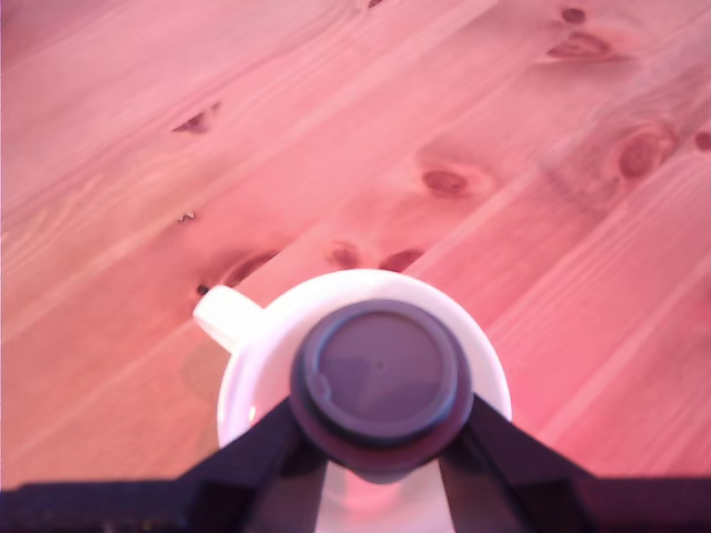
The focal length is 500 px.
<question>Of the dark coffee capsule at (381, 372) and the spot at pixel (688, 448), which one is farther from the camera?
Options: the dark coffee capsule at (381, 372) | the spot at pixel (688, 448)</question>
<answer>the spot at pixel (688, 448)</answer>
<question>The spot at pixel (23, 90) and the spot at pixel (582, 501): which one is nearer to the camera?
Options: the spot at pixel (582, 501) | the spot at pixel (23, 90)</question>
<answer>the spot at pixel (582, 501)</answer>
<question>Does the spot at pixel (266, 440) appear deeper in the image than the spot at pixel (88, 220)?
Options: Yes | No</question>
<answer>No</answer>
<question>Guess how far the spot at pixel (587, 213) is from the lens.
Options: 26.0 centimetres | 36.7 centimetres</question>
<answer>26.0 centimetres</answer>
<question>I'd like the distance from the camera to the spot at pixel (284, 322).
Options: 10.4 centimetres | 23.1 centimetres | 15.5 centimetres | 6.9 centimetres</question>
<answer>15.5 centimetres</answer>
